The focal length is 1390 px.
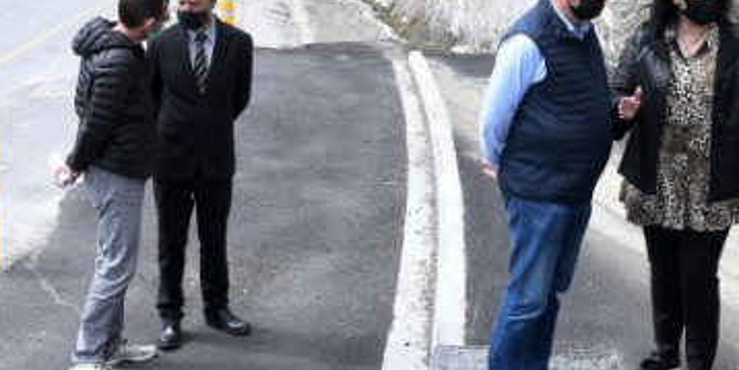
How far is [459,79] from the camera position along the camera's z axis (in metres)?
15.8

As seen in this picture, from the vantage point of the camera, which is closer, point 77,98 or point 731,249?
point 77,98

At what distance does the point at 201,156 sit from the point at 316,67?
1003cm

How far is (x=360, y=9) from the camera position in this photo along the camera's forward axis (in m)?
27.5

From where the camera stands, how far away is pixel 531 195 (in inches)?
220

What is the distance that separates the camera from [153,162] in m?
6.52

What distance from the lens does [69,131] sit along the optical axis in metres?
13.6

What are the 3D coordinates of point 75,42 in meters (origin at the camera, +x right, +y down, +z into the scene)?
(-1.38, -0.67, 6.63)

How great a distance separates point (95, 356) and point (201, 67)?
58.3 inches

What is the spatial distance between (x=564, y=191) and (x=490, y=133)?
0.38 meters

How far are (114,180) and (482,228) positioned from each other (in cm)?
320

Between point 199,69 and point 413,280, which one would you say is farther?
point 413,280

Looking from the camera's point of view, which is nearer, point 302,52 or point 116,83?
point 116,83

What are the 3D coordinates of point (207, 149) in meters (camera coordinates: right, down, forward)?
(-0.80, -0.17, 6.92)

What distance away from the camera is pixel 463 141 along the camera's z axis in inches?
471

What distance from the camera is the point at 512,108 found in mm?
5483

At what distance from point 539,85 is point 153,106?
1.99m

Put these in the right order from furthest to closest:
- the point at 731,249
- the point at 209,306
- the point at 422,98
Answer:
the point at 422,98
the point at 731,249
the point at 209,306

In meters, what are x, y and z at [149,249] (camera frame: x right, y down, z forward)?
(-1.36, 0.40, 8.72)

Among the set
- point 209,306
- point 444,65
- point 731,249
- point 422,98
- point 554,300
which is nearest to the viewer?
point 554,300

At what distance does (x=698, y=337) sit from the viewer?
236 inches

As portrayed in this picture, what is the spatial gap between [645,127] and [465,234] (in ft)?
10.5

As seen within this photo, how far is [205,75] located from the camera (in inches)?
270
